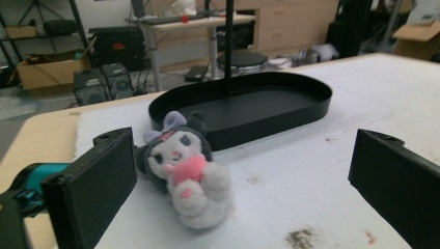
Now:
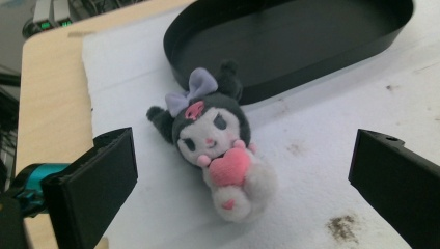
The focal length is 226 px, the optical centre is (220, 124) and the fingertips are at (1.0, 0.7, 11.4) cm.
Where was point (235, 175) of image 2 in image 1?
[193, 170]
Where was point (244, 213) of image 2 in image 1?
[200, 202]
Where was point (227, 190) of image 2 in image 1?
[186, 182]
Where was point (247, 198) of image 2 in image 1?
[204, 192]
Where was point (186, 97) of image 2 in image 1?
[160, 131]
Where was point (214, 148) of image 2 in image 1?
[179, 160]
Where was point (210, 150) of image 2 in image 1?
[175, 162]
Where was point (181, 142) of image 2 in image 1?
[151, 158]
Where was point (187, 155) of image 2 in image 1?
[155, 167]
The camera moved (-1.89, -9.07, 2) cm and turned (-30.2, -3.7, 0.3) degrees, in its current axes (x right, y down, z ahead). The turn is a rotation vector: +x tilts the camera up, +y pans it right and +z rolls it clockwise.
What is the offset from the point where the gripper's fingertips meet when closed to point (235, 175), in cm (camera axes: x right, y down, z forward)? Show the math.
Match in image 1: (193, 170)
Lens distortion: small
With the camera's turn undone = (193, 170) rotated by (30.2, 3.7, -0.3) degrees = (207, 48)
Disparity in y = 48 - 175 = -127 px
Pixels from centre = 48 - 124 = -76 px
Depth = (focal length * move down - pixels from centre * move ahead) / disparity = (226 * (-9.07) - (-76) * 2) / (-127) = (-2049.82 - (-152)) / (-127) = -1897.82 / (-127) = 14.9 cm
Right of the camera = (x - centre x) * depth / focal length = (235 - 220) * 14.9 / 226 = 1.0 cm
Down from the camera = (y - centre y) * depth / focal length = (175 - 124) * 14.9 / 226 = 3.4 cm
Offset = (right, down, depth) - fingertips = (1.0, 3.4, 14.9) - (1.0, 0.7, 11.4) = (0.0, 2.7, 3.5) cm
Between the fingers? no
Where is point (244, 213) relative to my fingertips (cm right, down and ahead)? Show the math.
Match in image 1: (200, 202)
Lens distortion: small
With the camera's turn undone = (200, 202) rotated by (30.2, 3.7, -0.3) degrees = (216, 79)
Disparity in y = 79 - 213 = -134 px
Pixels from centre = 79 - 124 = -45 px
Depth = (focal length * move down - pixels from centre * move ahead) / disparity = (226 * (-9.07) - (-45) * 2) / (-134) = (-2049.82 - (-90)) / (-134) = -1959.82 / (-134) = 14.6 cm
Right of the camera = (x - centre x) * depth / focal length = (244 - 220) * 14.6 / 226 = 1.6 cm
Down from the camera = (y - centre y) * depth / focal length = (213 - 124) * 14.6 / 226 = 5.7 cm
Offset = (right, down, depth) - fingertips = (1.6, 5.7, 14.6) - (1.0, 0.7, 11.4) = (0.6, 5.0, 3.2) cm
Between the fingers? no
